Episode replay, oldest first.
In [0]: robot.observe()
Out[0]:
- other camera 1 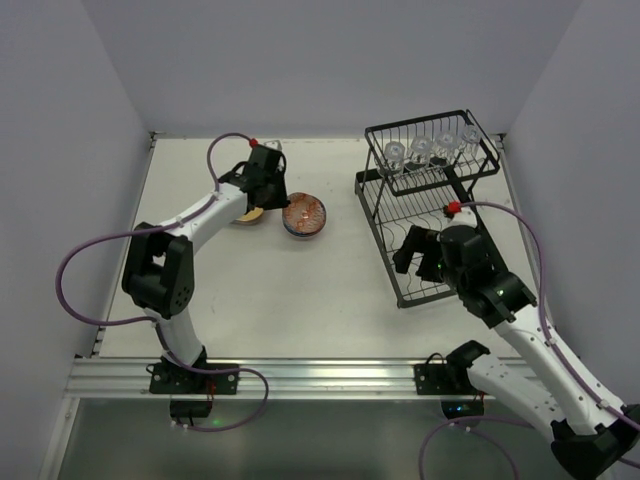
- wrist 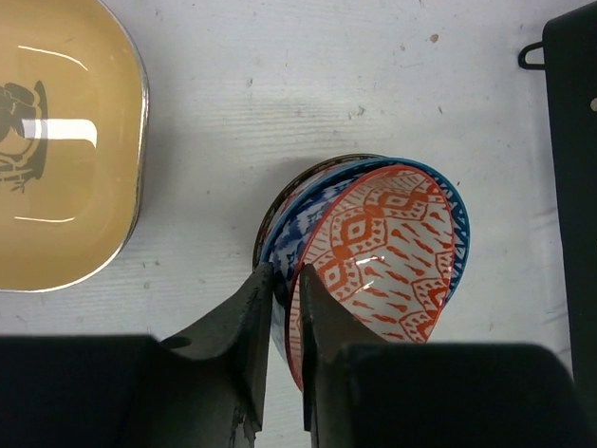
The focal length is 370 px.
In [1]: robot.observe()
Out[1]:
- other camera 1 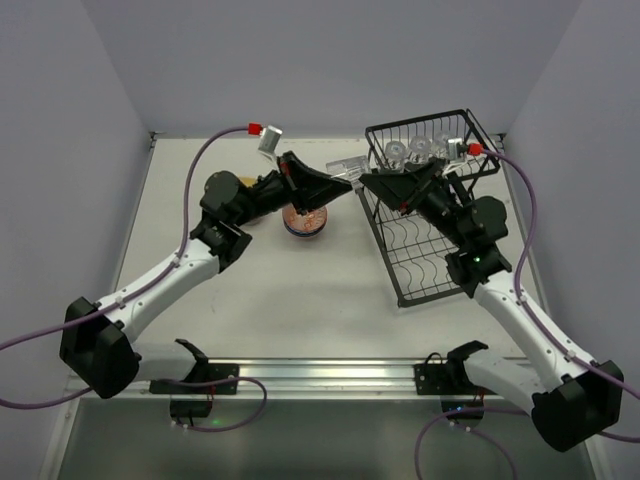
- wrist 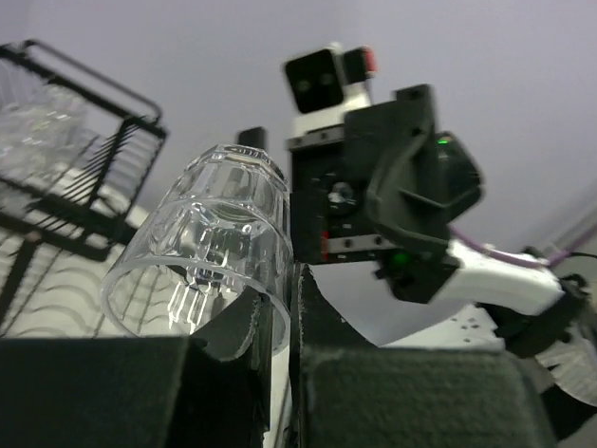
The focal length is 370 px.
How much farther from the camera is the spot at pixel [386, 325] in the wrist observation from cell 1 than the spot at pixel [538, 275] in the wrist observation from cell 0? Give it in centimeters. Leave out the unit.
55.3
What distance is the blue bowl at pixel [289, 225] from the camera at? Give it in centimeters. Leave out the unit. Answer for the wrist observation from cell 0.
15.7
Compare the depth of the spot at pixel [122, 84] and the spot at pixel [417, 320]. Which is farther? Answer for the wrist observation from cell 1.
spot at pixel [417, 320]
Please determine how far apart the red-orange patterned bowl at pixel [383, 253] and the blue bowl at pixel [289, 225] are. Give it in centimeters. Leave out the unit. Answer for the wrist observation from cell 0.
7.2
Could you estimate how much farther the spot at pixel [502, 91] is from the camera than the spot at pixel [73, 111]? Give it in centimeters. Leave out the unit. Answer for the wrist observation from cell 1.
22.0
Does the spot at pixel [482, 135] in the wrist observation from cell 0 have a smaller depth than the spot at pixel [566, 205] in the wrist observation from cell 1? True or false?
True.
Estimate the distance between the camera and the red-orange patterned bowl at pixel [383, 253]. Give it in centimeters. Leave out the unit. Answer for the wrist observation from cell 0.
20.5
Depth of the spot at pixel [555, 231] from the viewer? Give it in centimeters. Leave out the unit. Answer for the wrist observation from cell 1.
72.5
